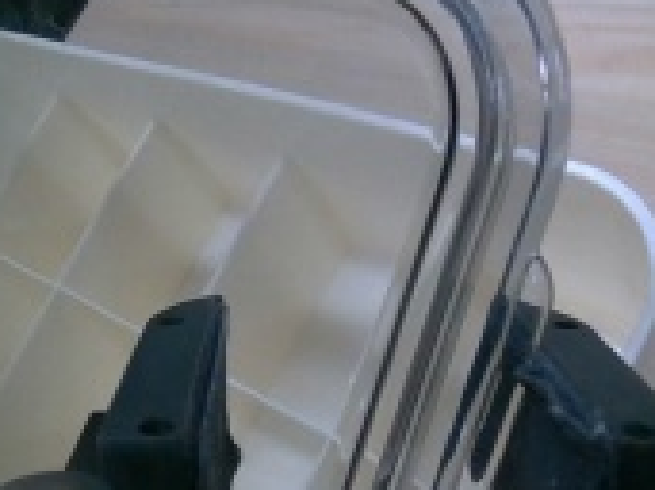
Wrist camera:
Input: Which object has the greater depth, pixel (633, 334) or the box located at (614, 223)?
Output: the box located at (614, 223)
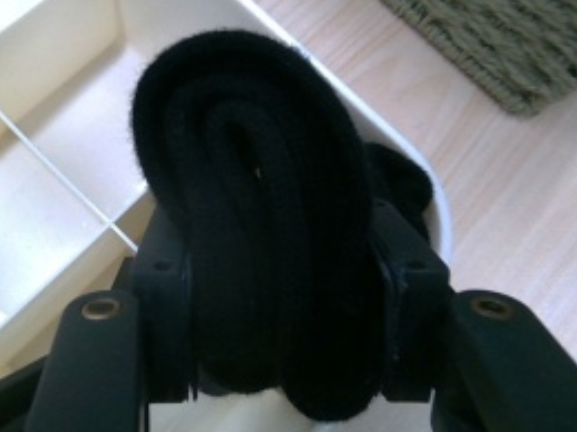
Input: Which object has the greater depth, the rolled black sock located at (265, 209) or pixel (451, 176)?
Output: pixel (451, 176)
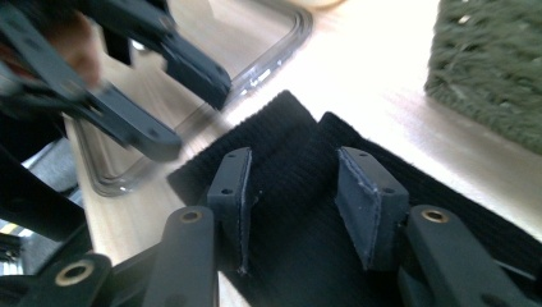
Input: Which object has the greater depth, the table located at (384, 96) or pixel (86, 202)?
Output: pixel (86, 202)
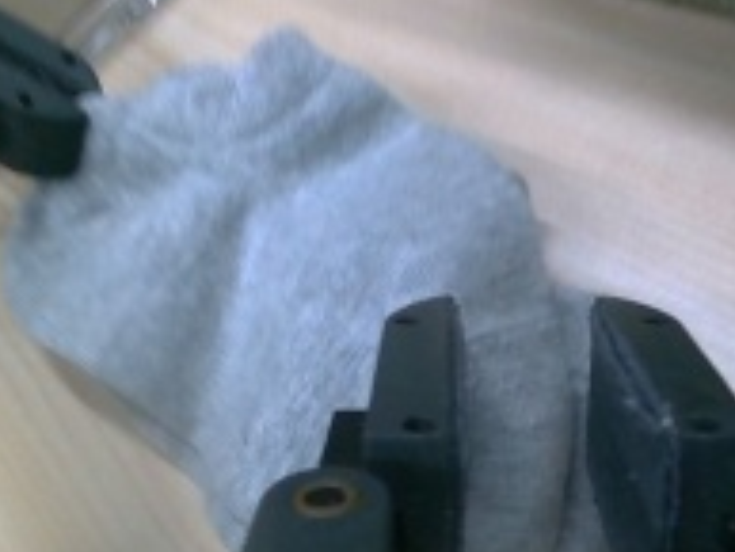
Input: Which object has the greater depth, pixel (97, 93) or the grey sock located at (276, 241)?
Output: pixel (97, 93)
